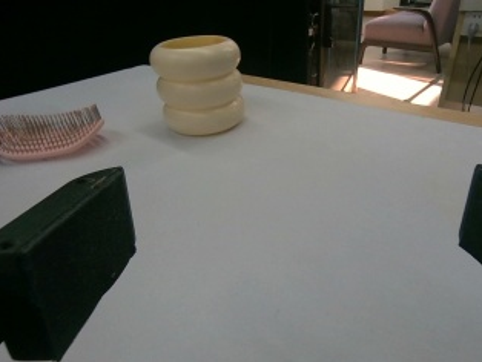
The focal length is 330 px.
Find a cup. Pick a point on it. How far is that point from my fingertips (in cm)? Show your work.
Where the fingertips would meet: at (299, 209), depth ≈ 11.2 cm
Cup: at (197, 85), depth ≈ 36.8 cm
Forward = object depth − fingertip depth = 36.8 − 11.2 = 25.6 cm
Right of the fingertips ≈ -9.2 cm
Down from the fingertips ≈ -11.9 cm
Total distance = √(forward² + right² + down²) = √(25.6² + (-9.2)² + (-11.9)²) = 29.7 cm
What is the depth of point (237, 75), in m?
0.396
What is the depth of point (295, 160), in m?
0.342
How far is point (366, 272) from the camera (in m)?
0.211
